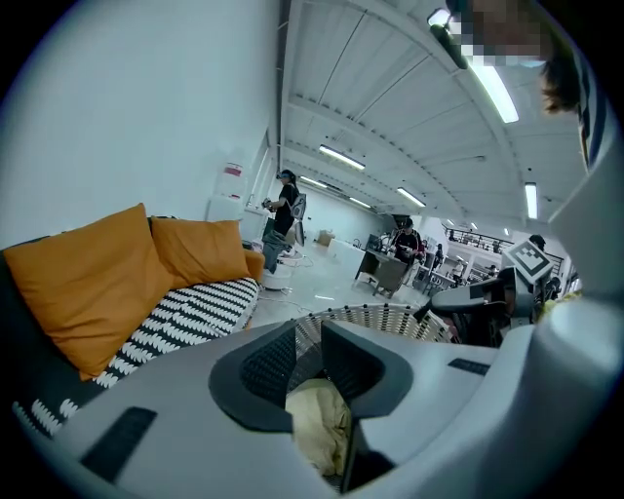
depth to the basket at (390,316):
245 mm
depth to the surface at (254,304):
736 mm
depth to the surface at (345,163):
3872 mm
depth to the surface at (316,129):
2689 mm
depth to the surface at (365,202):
5054 mm
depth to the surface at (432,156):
2012 mm
